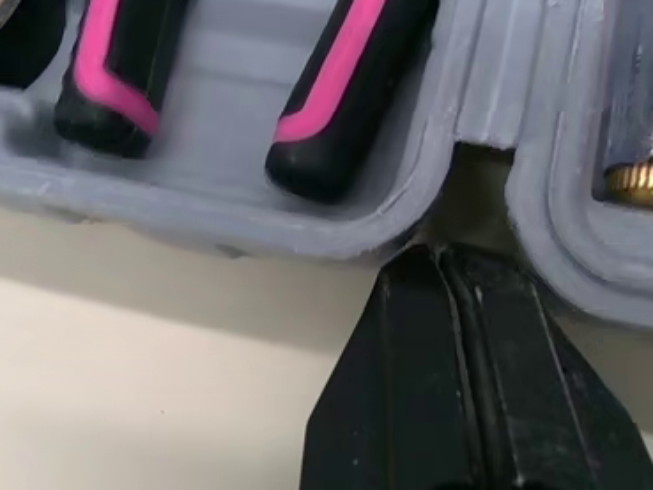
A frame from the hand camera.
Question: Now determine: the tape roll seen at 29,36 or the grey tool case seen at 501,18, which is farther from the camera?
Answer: the tape roll

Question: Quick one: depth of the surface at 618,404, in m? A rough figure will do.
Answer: roughly 0.07 m

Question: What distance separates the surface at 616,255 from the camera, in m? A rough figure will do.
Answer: roughly 0.08 m

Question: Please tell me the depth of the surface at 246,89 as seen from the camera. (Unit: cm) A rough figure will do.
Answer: roughly 11 cm

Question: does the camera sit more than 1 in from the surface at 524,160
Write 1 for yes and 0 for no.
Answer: 1

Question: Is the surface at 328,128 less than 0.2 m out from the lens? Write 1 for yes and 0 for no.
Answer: 1

